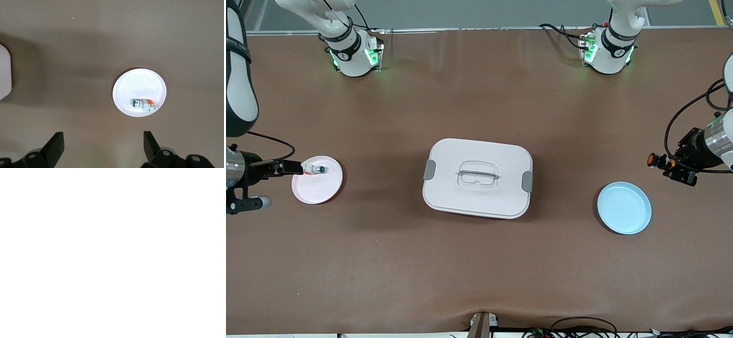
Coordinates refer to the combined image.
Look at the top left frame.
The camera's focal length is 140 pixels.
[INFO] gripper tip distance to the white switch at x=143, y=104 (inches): 13
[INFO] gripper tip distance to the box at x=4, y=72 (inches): 17
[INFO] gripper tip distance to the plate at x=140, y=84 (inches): 13
